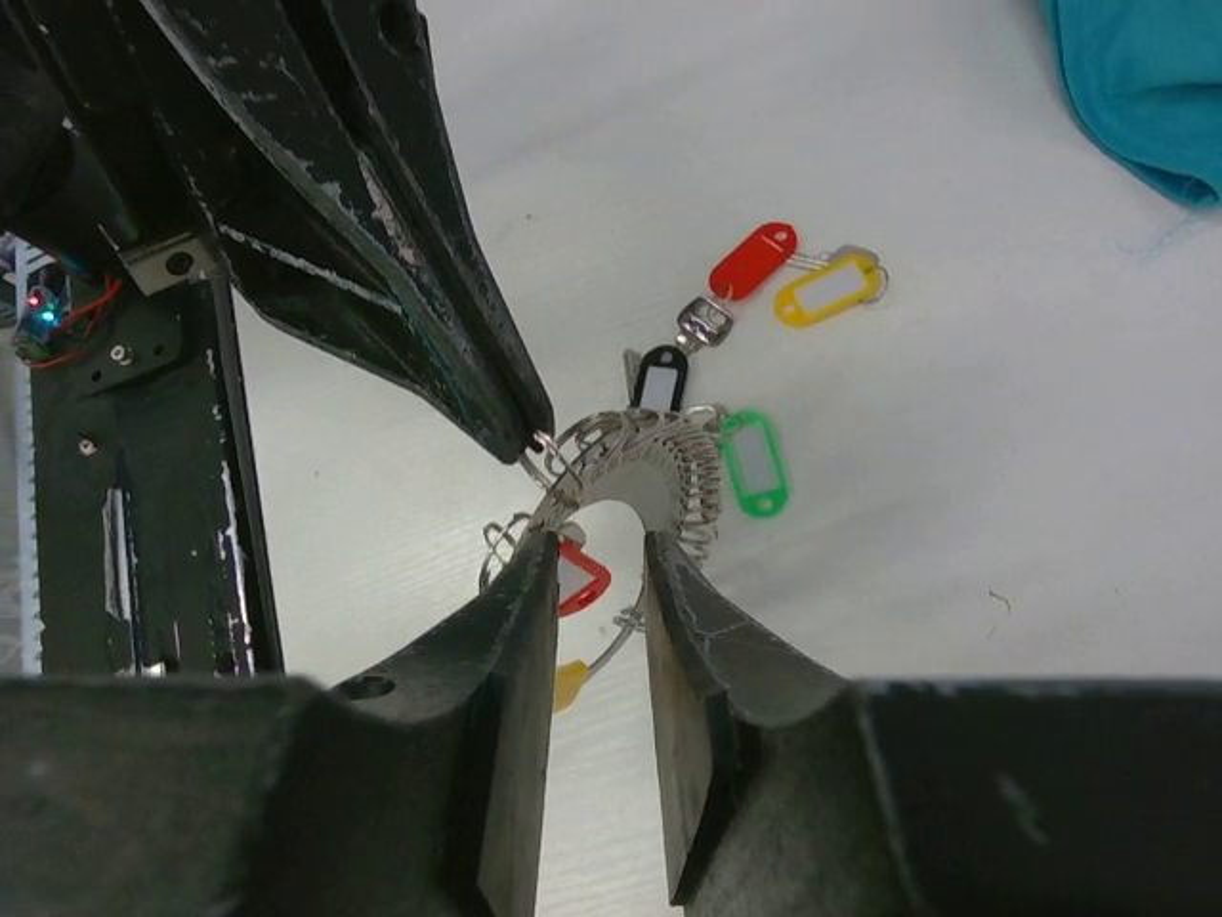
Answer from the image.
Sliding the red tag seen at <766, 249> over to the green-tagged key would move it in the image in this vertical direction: down.
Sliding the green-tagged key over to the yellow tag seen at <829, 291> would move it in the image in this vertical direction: up.
